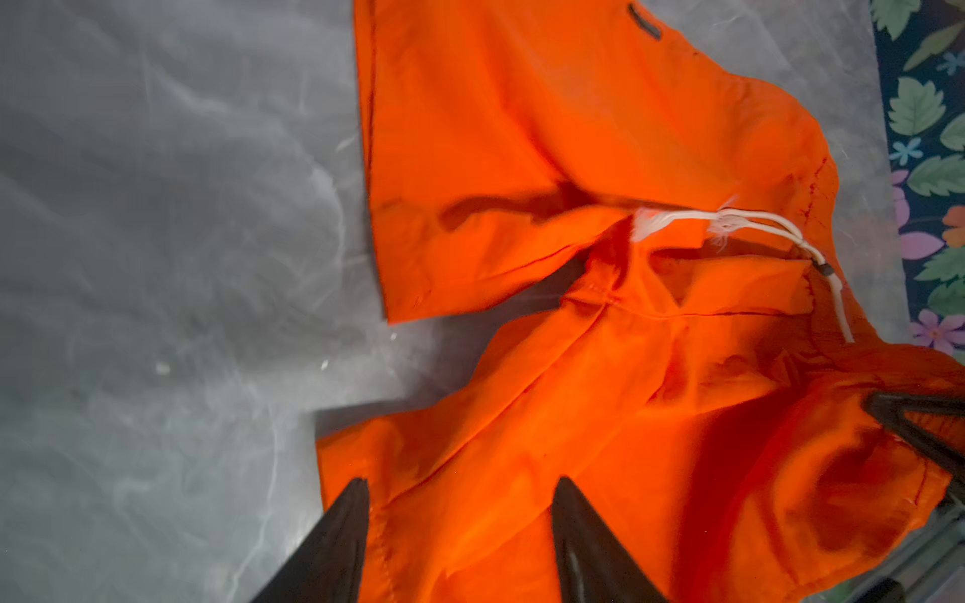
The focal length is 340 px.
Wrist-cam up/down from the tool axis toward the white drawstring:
up
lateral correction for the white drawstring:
right
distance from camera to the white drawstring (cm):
30.3
